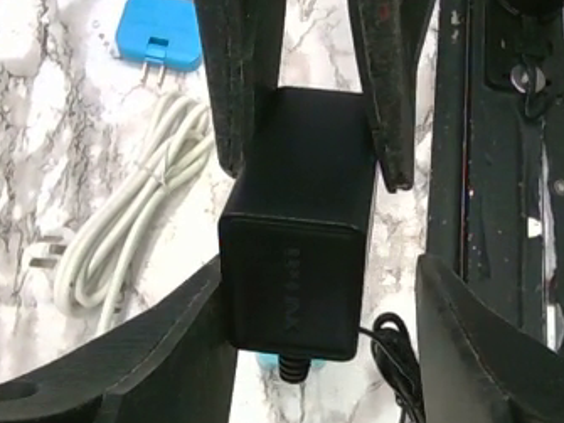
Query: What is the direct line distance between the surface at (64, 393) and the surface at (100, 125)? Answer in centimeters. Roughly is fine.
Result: 44 cm
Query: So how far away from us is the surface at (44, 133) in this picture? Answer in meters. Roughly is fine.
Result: 0.49 m
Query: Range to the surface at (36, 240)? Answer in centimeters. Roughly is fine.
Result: 47 cm
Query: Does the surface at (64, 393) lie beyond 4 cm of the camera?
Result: yes
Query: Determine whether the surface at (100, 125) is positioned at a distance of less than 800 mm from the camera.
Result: yes
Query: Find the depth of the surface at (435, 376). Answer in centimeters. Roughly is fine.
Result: 11 cm
